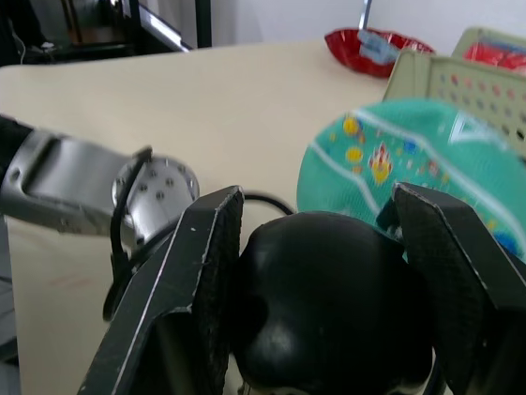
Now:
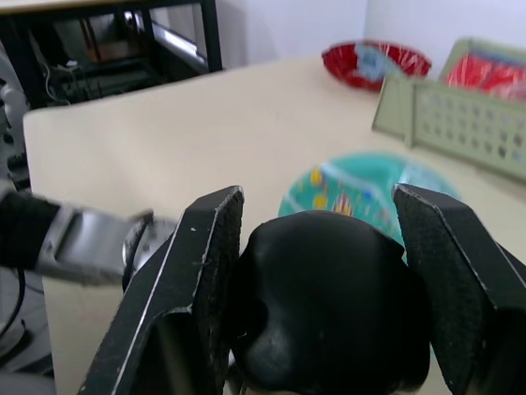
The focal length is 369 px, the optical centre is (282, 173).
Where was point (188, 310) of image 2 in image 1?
on the gripper
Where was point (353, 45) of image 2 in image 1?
[355, 31]
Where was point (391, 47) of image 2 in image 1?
[395, 36]
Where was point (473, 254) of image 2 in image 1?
on the gripper
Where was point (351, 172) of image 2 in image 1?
[386, 120]
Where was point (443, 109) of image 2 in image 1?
[459, 87]
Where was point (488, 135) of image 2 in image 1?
[507, 117]
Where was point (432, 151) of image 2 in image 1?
hidden
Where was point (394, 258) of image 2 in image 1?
on the gripper
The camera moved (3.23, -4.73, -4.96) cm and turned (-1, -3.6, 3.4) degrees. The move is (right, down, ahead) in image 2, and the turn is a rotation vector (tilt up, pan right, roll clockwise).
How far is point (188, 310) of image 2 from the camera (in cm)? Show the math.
Match in image 1: it moves with the camera, so can't triangulate
Depth: about 5.6 cm
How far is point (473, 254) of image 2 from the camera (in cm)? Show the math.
Match in image 1: it moves with the camera, so can't triangulate
Depth: about 6.3 cm
